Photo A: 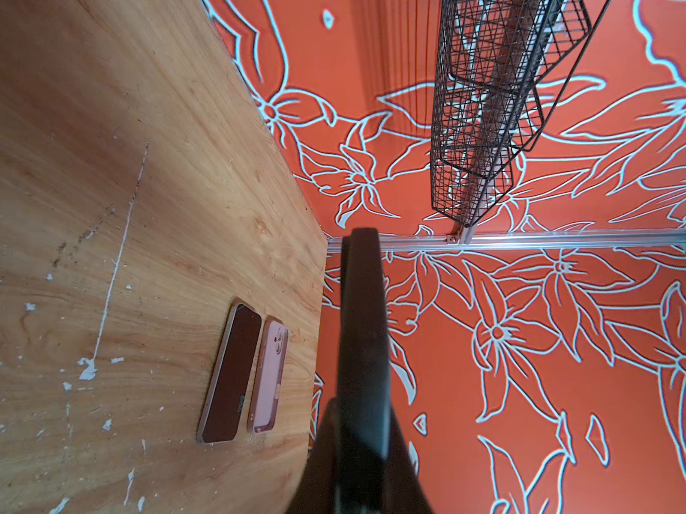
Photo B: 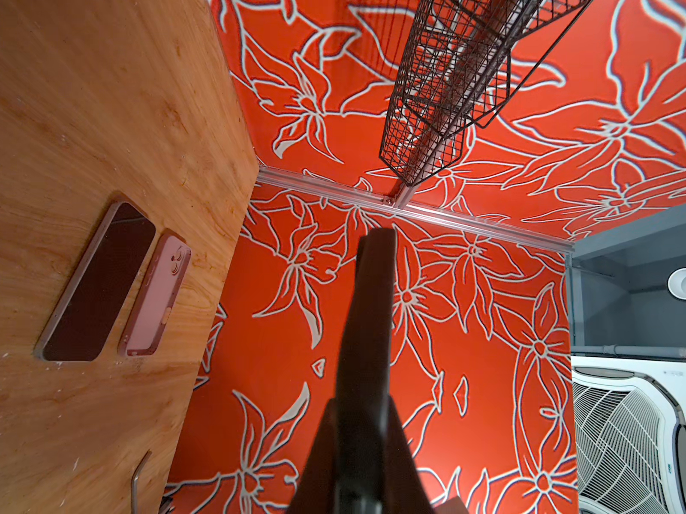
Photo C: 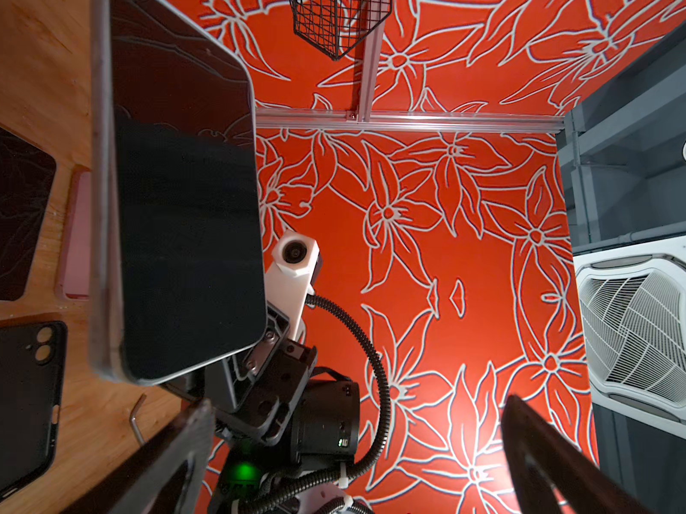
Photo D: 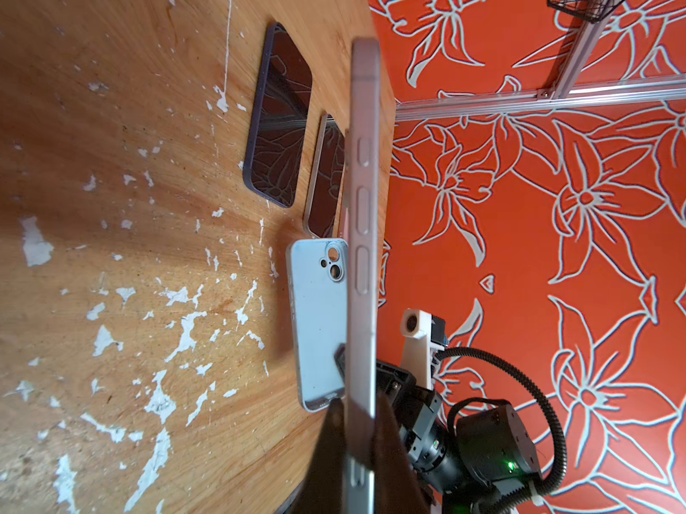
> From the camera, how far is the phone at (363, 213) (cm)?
Approx. 7.5 cm
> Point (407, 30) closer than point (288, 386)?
No
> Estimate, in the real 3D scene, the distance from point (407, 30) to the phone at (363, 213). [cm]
Approx. 67.5 cm
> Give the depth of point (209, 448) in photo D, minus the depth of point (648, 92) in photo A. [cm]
-17.1 cm
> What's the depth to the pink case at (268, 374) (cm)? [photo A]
Approx. 46.3 cm
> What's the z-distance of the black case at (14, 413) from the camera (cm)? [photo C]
Approx. 30.2 cm
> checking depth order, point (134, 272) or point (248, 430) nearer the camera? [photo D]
Point (134, 272)
